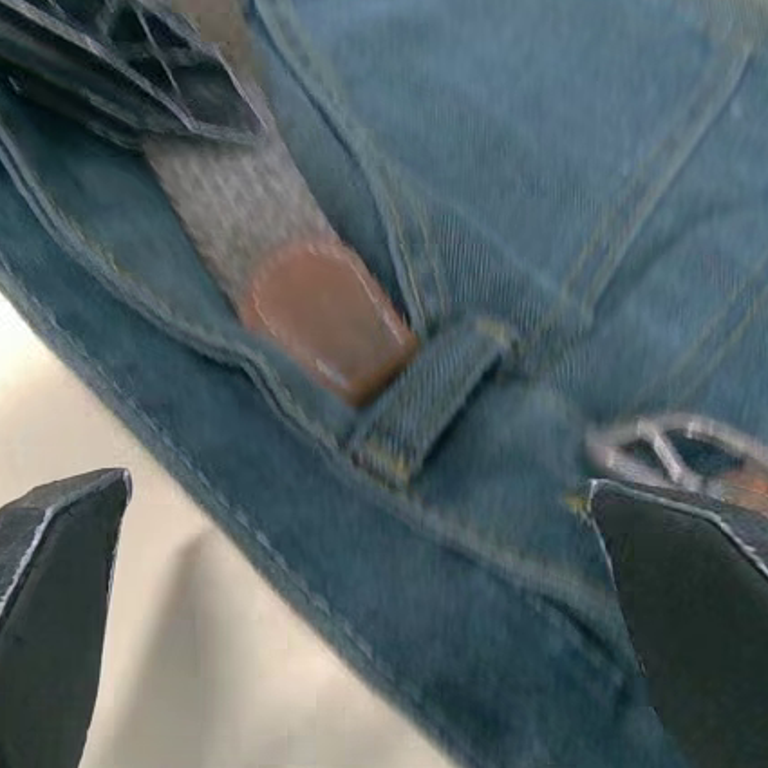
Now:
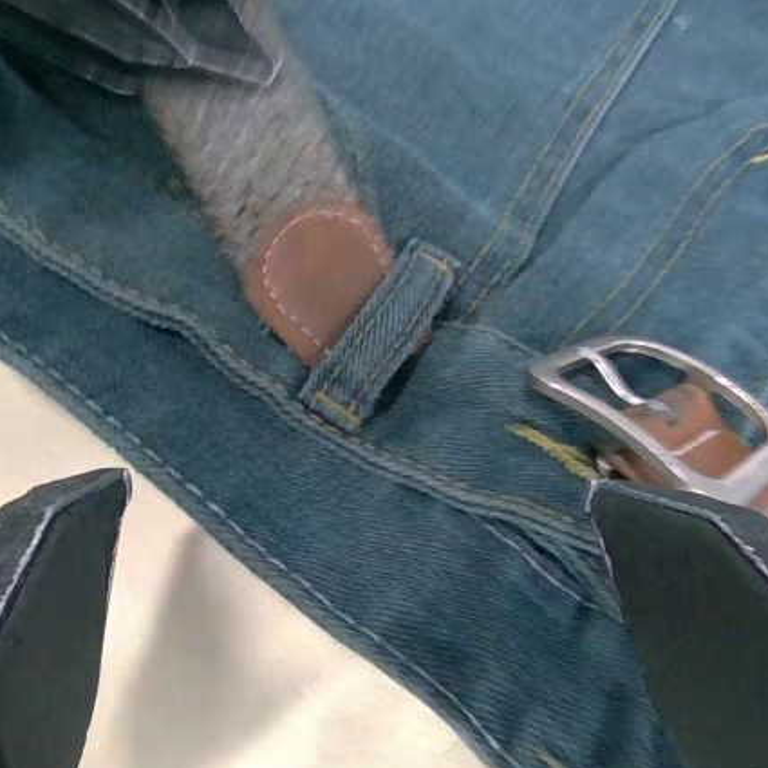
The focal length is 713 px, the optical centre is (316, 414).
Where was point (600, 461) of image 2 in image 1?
hidden
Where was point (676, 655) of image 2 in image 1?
on the gripper
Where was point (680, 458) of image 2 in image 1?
out of view
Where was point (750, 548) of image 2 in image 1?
on the gripper
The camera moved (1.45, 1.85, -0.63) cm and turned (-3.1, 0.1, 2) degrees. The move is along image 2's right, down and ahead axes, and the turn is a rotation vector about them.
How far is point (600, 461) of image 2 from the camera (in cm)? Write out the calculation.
Same point in image 1: hidden, so can't triangulate
Depth by eye ≈ 12.4 cm
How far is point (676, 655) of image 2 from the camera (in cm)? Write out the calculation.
Same point in image 1: it moves with the camera, so can't triangulate
Depth by eye ≈ 8.2 cm
